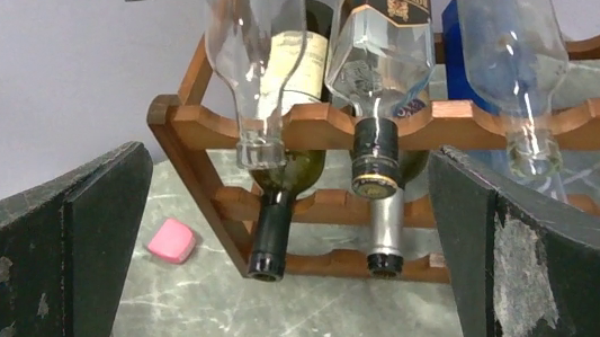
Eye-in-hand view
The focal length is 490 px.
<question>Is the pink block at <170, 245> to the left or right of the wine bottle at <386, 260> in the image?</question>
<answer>left</answer>
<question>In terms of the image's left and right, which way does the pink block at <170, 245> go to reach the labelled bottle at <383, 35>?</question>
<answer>right</answer>
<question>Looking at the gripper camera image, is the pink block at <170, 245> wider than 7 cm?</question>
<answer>nope</answer>
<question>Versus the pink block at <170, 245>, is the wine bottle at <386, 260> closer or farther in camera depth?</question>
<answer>closer</answer>
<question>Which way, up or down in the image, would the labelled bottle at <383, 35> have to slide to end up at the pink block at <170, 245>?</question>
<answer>down</answer>
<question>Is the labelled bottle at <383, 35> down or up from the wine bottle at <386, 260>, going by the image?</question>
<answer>up</answer>
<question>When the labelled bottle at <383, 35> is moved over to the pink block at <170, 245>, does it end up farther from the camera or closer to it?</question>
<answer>farther</answer>
